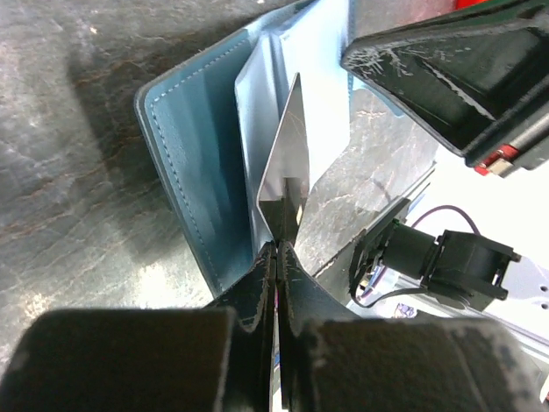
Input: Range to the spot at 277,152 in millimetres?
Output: 125 mm
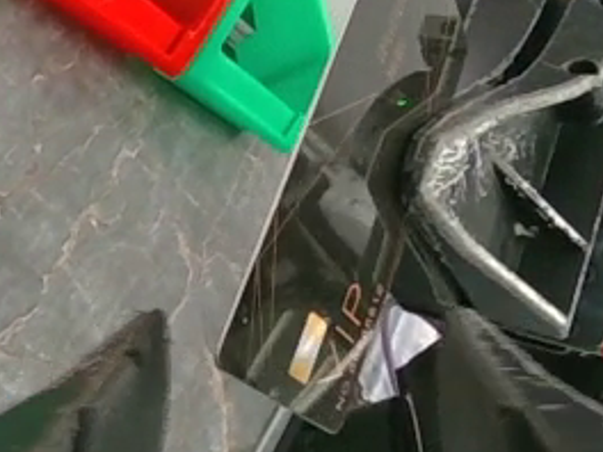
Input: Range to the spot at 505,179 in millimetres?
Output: 198 mm
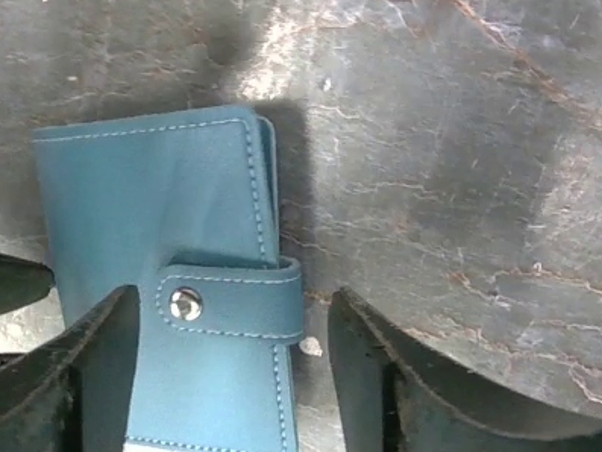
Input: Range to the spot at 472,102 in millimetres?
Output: 153 mm
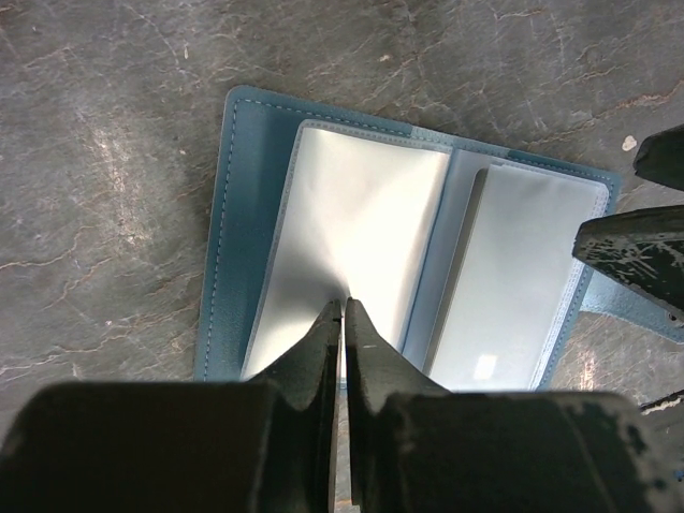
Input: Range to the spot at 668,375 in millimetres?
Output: 229 mm
